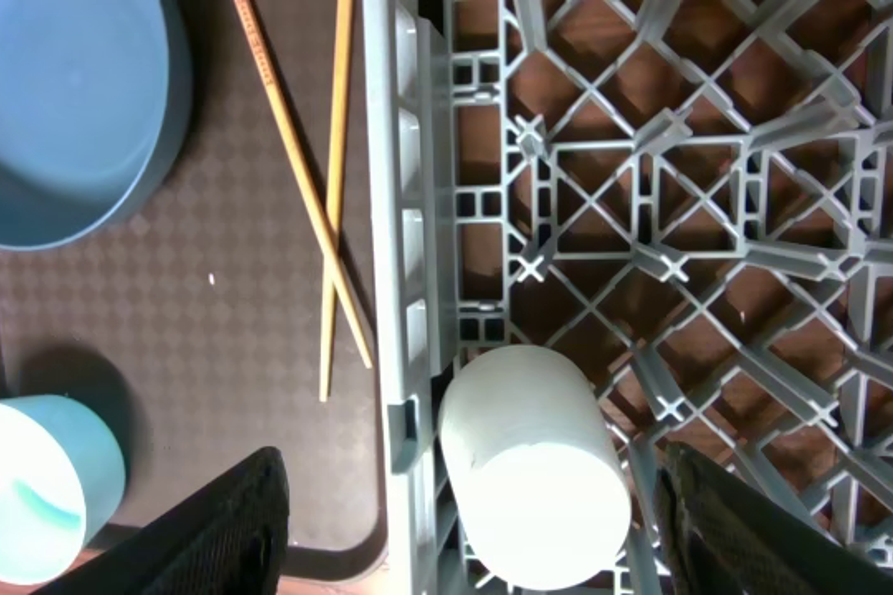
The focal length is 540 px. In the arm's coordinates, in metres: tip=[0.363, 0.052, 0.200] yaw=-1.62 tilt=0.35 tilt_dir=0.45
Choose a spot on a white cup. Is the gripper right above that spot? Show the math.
White cup: at (528, 452)
Spot straight below the gripper: (528, 316)
Gap right in the image: about 0.007 m
Gap up in the image: about -0.028 m
Image right, in the arm's axes = (cos(yaw), sin(yaw)) = (cos(-1.62), sin(-1.62)) = (-0.049, -0.999)
Image up, in the arm's axes = (-sin(yaw), cos(yaw)) = (0.999, -0.049)
Move = gap right * image right + gap up * image up = 0.007 * (-0.049, -0.999) + (-0.028) * (0.999, -0.049) = (-0.028, -0.006) m
Target = tip + move = (0.363, 0.052) + (-0.028, -0.006) = (0.335, 0.046) m
Length of the move = sqrt((-0.028)^2 + (-0.006)^2) = 0.029 m
Lined up (within 0.02 m)? 0.029 >= 0.02, so no
